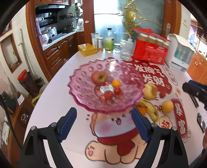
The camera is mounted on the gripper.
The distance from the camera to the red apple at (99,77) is 30.3 cm.
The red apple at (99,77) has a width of 6.1 cm.
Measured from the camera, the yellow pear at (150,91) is 25.4 cm away.
